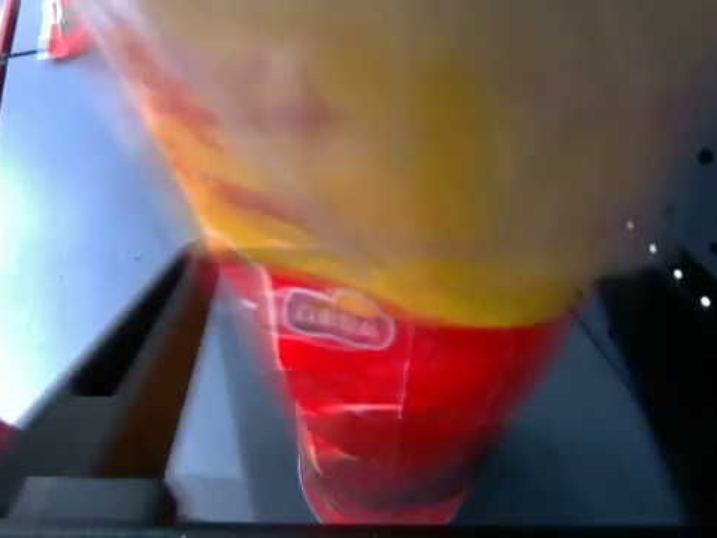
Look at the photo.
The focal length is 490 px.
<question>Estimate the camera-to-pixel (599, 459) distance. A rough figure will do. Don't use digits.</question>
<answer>twenty centimetres</answer>
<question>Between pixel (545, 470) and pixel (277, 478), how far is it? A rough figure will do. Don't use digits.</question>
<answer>eleven centimetres</answer>
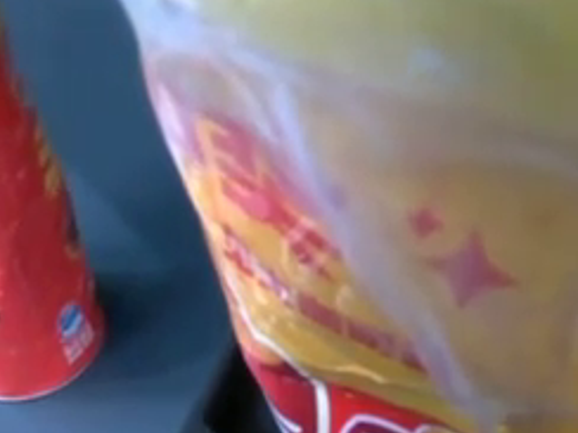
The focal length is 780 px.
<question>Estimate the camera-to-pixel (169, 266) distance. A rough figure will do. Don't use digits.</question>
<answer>thirty-nine centimetres</answer>
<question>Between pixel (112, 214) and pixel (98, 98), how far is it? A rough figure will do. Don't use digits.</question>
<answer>eight centimetres</answer>
